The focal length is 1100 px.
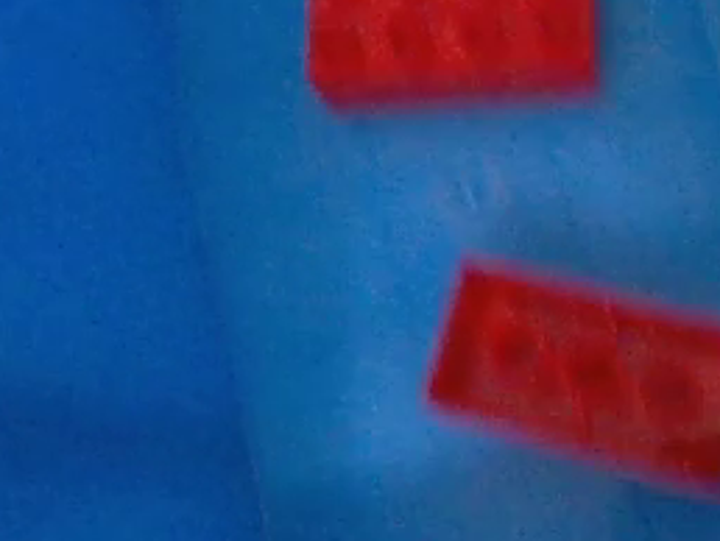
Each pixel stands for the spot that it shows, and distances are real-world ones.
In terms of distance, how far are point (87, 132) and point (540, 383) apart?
0.339 feet

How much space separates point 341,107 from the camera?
263mm

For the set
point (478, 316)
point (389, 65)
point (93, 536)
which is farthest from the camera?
point (389, 65)

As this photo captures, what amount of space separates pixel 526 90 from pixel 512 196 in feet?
0.080

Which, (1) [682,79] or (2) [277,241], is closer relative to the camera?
(1) [682,79]

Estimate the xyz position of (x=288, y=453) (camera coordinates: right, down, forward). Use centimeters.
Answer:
(-1.5, 4.1, 25.3)

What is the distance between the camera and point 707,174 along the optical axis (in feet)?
0.776

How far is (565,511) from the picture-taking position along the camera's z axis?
0.764 feet

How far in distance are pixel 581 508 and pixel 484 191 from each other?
0.247 ft

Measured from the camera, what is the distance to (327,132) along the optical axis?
26.5cm

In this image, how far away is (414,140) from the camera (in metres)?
0.259

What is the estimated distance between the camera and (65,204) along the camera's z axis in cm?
21.6

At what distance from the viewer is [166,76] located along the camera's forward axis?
0.276 metres

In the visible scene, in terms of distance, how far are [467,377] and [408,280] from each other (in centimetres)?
3.7

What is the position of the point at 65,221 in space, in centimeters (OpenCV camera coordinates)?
(-5.3, -0.9, 21.4)

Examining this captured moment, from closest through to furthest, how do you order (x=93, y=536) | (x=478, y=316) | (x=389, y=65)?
(x=93, y=536) < (x=478, y=316) < (x=389, y=65)

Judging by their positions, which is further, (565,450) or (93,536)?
(565,450)

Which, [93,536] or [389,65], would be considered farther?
[389,65]

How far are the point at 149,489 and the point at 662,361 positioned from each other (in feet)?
0.331

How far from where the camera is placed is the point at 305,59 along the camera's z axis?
25.3cm

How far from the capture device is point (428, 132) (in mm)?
259

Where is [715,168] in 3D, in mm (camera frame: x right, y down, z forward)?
(79, -23, 236)
